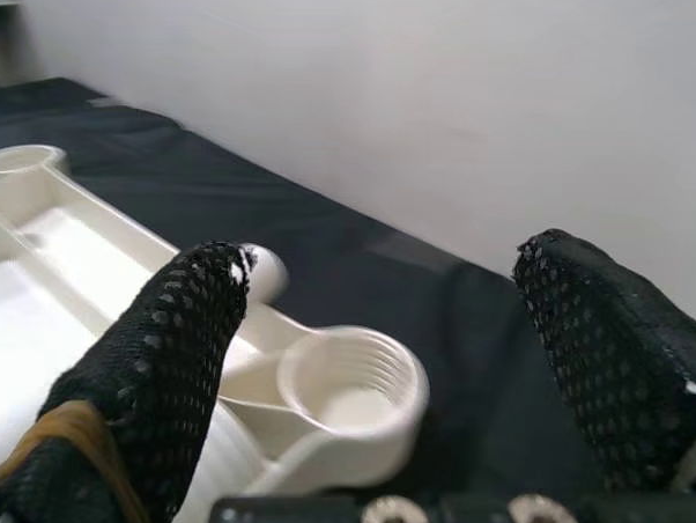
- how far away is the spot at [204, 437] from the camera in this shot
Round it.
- 8 cm
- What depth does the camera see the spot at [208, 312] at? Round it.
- 8 cm
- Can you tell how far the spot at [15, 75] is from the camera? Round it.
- 78 cm
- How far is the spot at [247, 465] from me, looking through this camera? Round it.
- 15 cm
